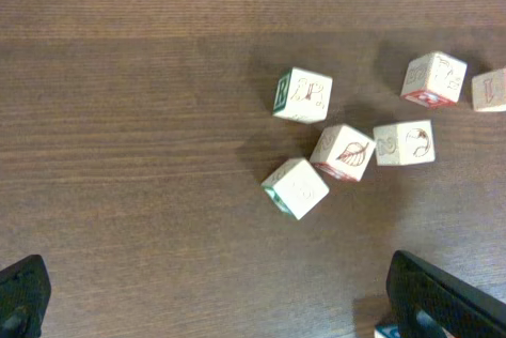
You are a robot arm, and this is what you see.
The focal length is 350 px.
In the photo, does the pale shell block seen at x=303, y=86 appear to the left of the hand? Return JSON. Answer: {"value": false}
how much further forward from fingertips to the pale shell block seen at x=303, y=86
Measure in mm. Return JSON. Answer: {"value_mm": 165}
